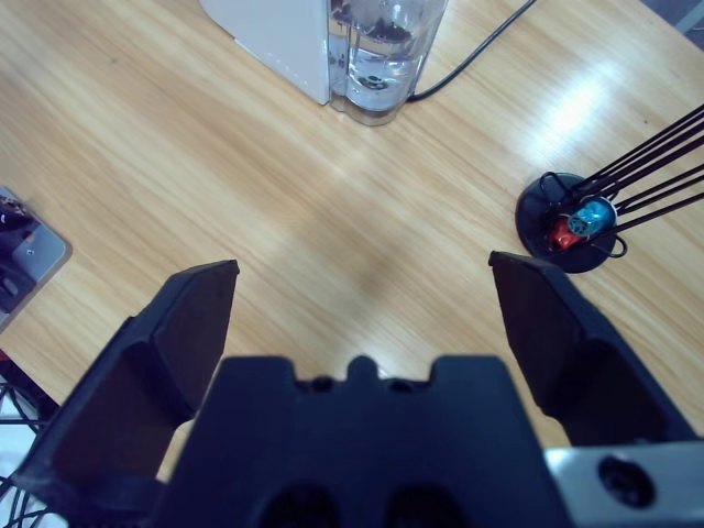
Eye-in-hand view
- point (x=163, y=441) vs point (x=57, y=107) farther: point (x=57, y=107)
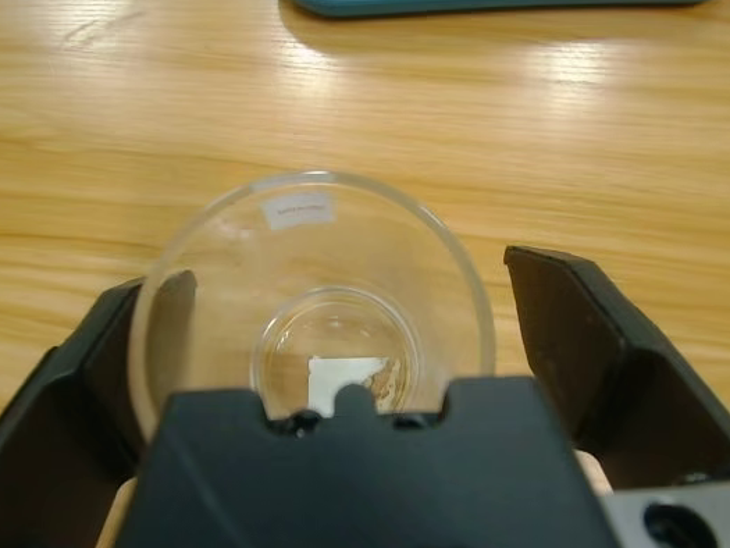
- point (x=620, y=459) vs point (x=285, y=159) farther: point (x=285, y=159)
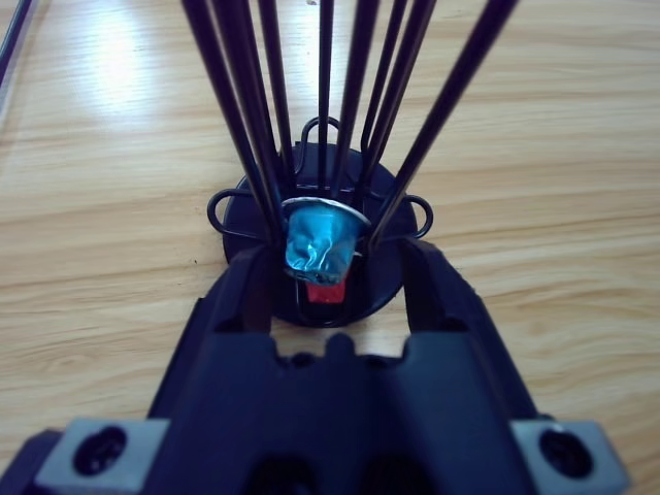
- the blue capsule near (x=325, y=242) vs point (x=537, y=43) farther: point (x=537, y=43)
